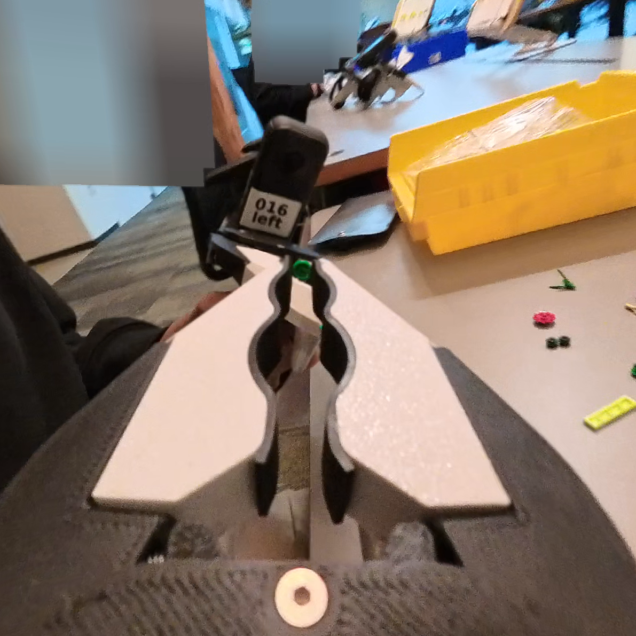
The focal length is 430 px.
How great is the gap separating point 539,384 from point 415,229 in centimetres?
22.1

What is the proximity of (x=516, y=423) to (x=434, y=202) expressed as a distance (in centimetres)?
39.6

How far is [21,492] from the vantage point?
0.212 ft

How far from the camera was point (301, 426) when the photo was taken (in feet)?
1.124

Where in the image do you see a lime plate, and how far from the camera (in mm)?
(611, 419), 256 mm

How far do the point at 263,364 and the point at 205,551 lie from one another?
0.147ft

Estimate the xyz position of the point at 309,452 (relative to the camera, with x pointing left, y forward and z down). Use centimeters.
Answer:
(0.6, 30.2, 9.1)

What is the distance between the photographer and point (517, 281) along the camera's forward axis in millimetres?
402

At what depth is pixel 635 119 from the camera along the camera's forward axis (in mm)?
393

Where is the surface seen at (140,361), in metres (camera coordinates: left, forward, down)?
(0.037, 0.089, 0.009)

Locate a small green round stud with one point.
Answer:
(300, 270)

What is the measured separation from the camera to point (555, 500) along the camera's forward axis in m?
0.067

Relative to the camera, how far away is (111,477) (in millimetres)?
67

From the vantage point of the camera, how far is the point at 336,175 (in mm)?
733

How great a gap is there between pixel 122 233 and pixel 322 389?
4.493 m

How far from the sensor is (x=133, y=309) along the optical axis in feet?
8.034

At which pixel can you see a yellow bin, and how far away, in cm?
(557, 170), 42.3 cm
